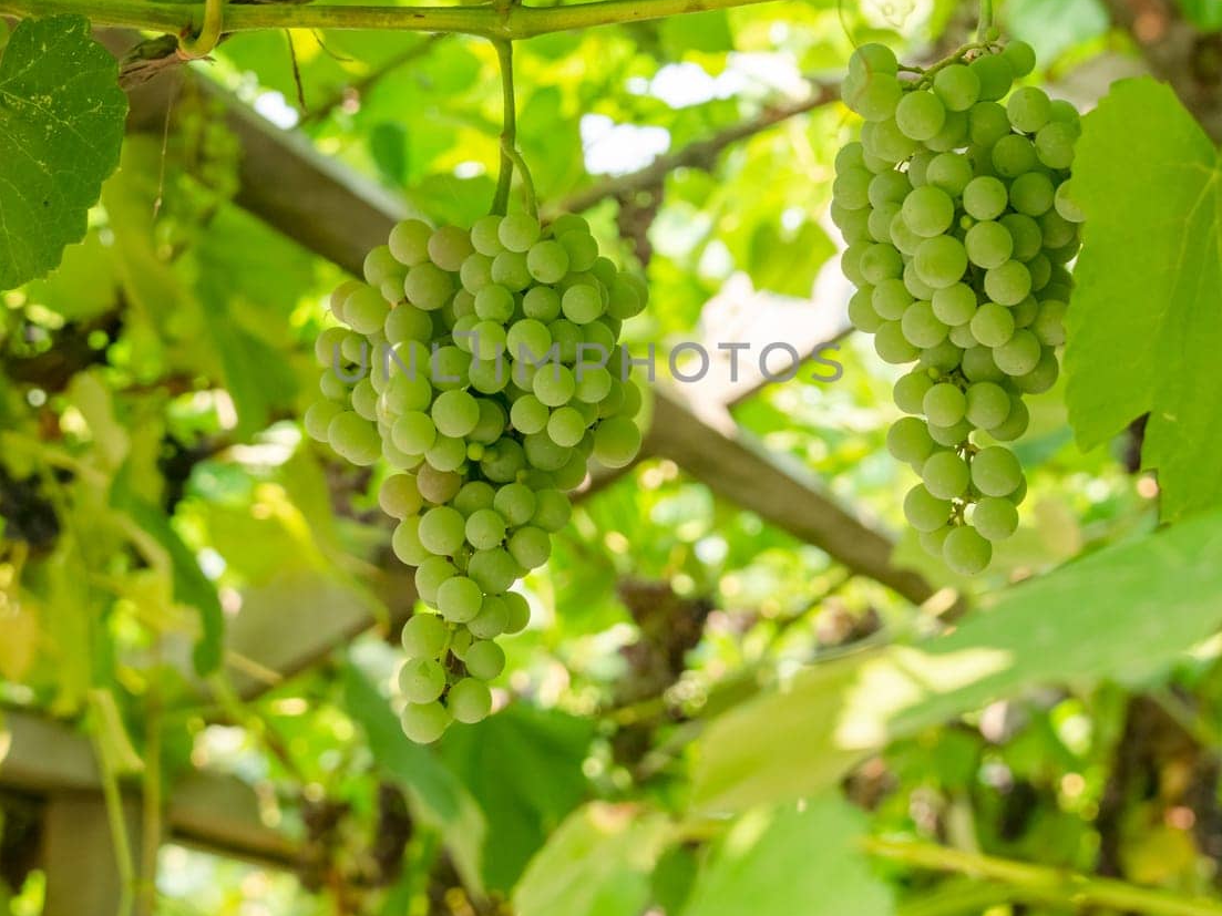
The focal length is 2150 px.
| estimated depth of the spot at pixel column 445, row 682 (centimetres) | 69.7 |
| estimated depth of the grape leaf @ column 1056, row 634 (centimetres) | 53.1 |
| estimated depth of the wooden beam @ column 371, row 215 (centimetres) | 136.9 |
